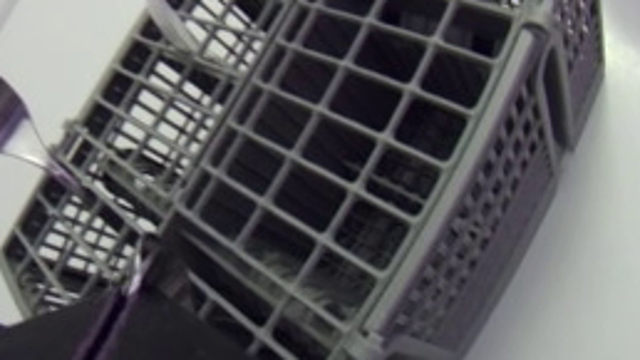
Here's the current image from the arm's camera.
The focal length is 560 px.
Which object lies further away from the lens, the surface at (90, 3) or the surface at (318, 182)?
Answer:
the surface at (90, 3)
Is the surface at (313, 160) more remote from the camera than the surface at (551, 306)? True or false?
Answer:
false
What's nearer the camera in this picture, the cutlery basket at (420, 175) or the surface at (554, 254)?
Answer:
the cutlery basket at (420, 175)
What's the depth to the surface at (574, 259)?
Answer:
21.8 cm
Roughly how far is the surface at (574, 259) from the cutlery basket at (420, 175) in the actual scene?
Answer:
12.2 cm
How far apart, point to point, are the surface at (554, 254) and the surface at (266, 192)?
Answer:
13.9 cm
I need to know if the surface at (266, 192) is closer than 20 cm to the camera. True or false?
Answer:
true
